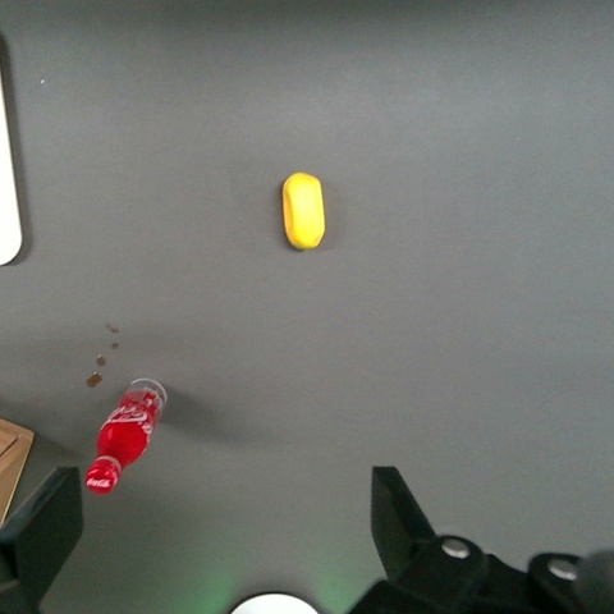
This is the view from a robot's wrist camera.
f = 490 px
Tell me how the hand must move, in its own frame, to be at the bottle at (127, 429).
4.8 in to the left, 4.6 in down and 13.5 in forward

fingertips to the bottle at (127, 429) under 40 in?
yes

